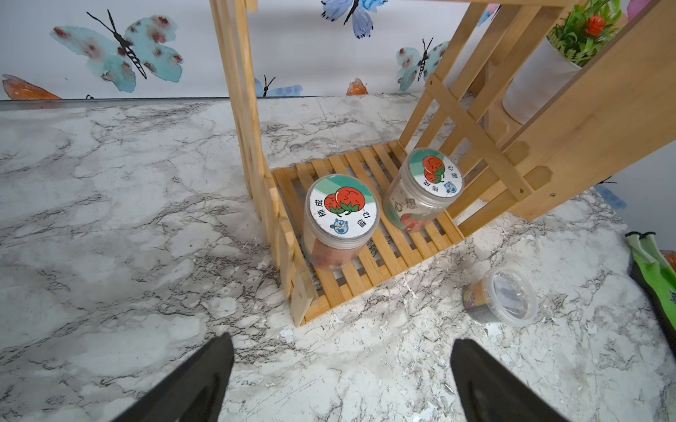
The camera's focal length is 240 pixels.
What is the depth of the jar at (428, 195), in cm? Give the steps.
Actual span: about 7.3 cm
Edges: (397, 174), (446, 208)
Apparent span = sqrt((446 - 397)^2 + (208 - 174)^2) = 60 px
Distance from the camera = focal length * actual span / apparent span = 240 * 7.3 / 60 = 29.2 cm
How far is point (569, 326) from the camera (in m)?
0.376
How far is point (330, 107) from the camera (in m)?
0.490
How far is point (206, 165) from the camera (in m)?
0.363
